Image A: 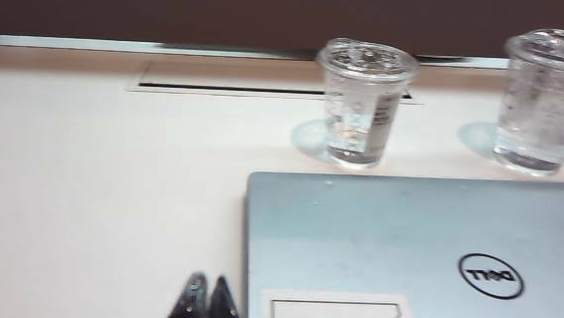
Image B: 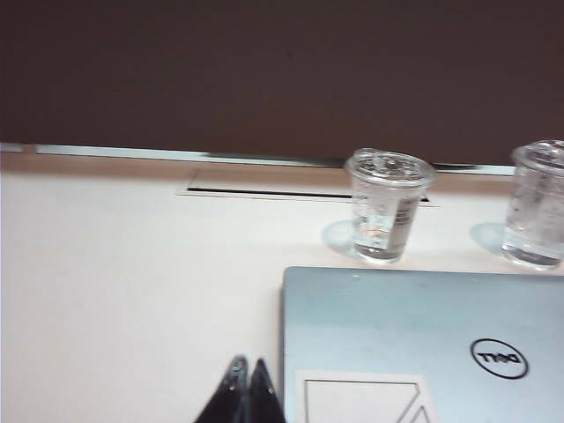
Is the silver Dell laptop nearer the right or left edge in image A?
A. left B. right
B.

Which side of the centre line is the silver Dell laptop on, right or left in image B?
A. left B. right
B.

